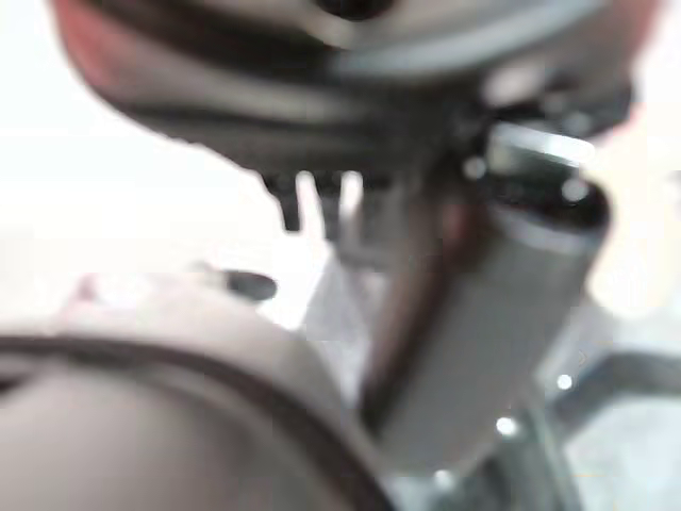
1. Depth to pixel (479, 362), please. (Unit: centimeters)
6.3 centimeters
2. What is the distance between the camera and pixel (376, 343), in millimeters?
79 millimeters
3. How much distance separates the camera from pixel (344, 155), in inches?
2.5 inches
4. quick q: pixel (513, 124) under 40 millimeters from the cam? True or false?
false
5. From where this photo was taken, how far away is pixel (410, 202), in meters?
0.070 meters
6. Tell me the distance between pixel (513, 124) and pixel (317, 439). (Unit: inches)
2.7 inches
